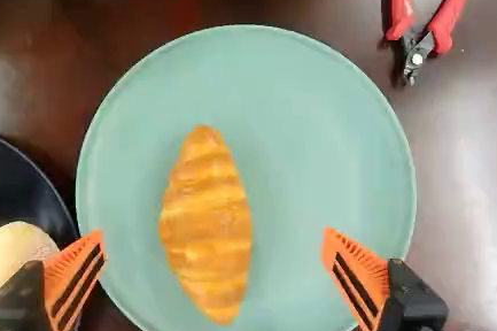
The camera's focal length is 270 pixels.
- true length of the croissant: 5.3 inches
- line length the black plate seen at (32, 170) to the smooth bun: 3.2 inches
- lens-to-round green plate seen at (329, 123) distance: 8.6 inches
